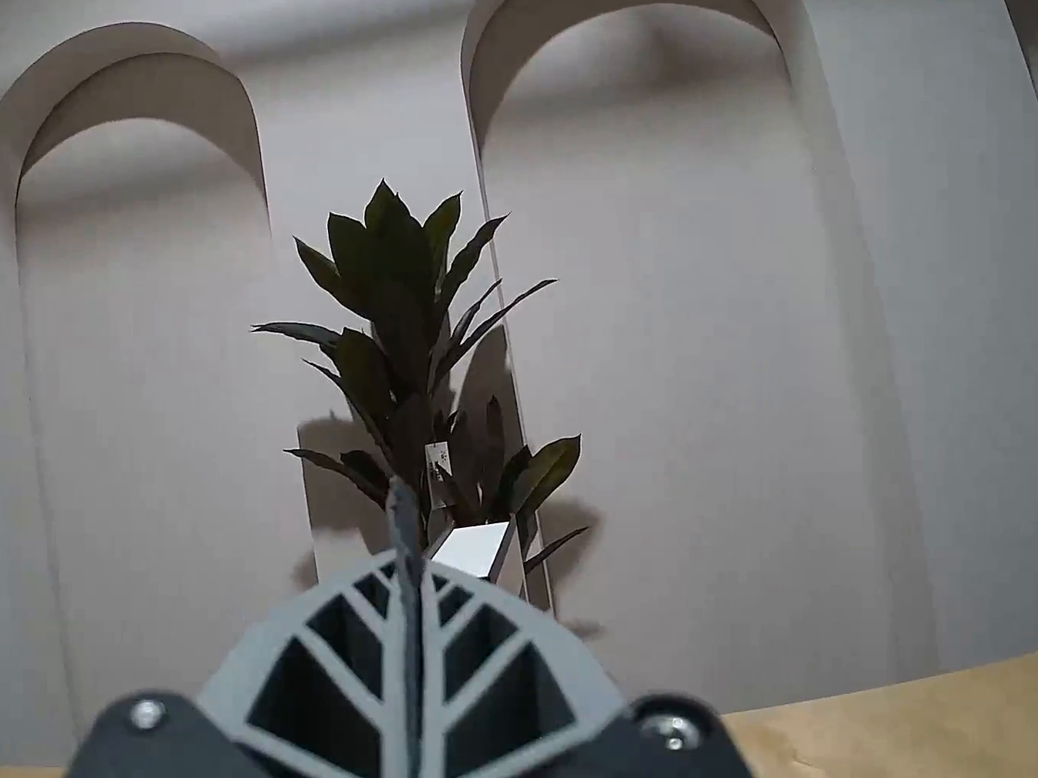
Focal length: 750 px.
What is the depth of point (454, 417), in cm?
160.5
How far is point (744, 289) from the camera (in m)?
1.741
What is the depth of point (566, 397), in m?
1.793
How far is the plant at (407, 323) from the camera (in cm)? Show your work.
Actual span ≈ 60.9 cm
Opposite edges: (384, 182), (437, 497)
Span in the image = √((437 - 384)² + (497 - 182)²) = 319 px
Depth = focal length × actual span / span in the image = 750 × 60.9 / 319 = 143.2 cm
